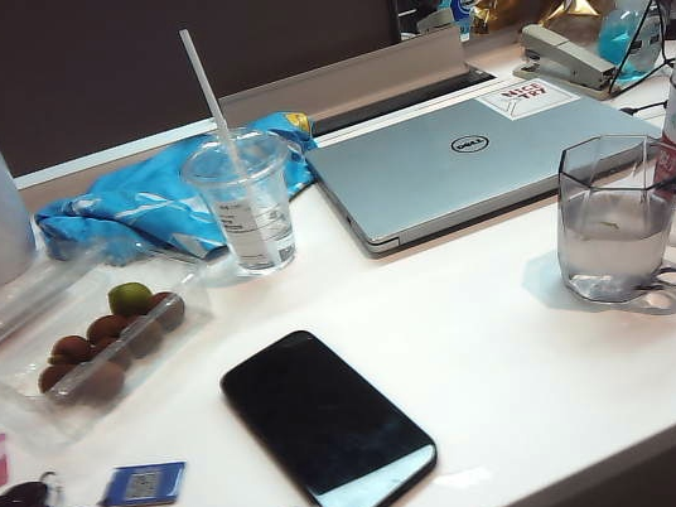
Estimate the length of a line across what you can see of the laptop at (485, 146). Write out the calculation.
True size ≈ 32.5 cm
Edge pixels: (334, 204), (602, 103)
Size in pixels = √((602 − 334)² + (204 − 103)²) = 286 px
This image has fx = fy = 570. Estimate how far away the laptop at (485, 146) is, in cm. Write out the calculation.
Depth = focal length × true size ÷ size in pixels = 570 × 32.5 ÷ 286 = 64.8 cm
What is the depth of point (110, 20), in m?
0.73
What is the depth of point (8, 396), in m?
0.40
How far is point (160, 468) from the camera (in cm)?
38.3
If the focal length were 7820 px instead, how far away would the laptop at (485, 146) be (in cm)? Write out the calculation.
Depth = focal length × true size ÷ size in pixels = 7820 × 32.5 ÷ 286 = 888.6 cm
